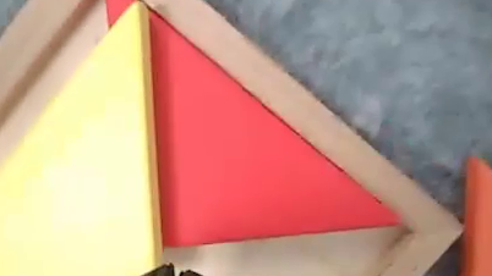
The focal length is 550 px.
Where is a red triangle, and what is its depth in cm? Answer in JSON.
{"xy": [242, 176], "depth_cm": 14.6}
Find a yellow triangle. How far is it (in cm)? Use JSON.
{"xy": [63, 221], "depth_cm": 14.3}
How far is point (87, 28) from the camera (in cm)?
14.5
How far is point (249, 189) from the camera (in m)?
0.146
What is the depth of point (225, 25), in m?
0.141
